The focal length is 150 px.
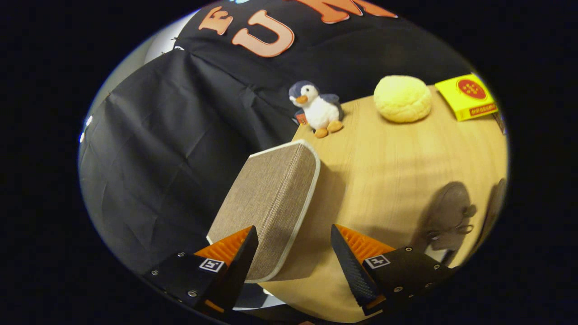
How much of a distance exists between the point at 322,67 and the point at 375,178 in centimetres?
62.2

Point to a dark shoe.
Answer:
[449,216]

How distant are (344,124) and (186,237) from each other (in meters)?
1.005

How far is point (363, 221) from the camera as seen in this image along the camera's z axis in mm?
268

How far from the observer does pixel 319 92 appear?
45.4cm

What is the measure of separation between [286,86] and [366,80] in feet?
1.557

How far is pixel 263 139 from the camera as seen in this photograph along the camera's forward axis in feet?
3.174

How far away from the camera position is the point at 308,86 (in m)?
0.426

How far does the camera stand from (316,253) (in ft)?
0.918

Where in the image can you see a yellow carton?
[467, 96]

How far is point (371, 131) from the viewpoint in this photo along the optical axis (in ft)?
1.295

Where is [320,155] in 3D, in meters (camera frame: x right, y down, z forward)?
(0.089, -0.048, 0.482)

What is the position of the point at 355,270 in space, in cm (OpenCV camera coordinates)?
(4.1, 7.7, 6.8)

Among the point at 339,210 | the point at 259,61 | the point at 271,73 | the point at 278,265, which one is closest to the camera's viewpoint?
the point at 278,265

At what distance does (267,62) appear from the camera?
24.08 inches

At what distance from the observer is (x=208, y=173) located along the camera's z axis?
72.6 centimetres

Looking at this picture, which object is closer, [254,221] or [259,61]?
[254,221]

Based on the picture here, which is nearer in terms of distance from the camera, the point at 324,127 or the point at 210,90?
the point at 324,127

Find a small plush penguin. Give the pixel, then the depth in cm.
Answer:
(318, 110), 47.7 cm

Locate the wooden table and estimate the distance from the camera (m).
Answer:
(397,163), 0.285 m

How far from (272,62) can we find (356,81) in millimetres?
456
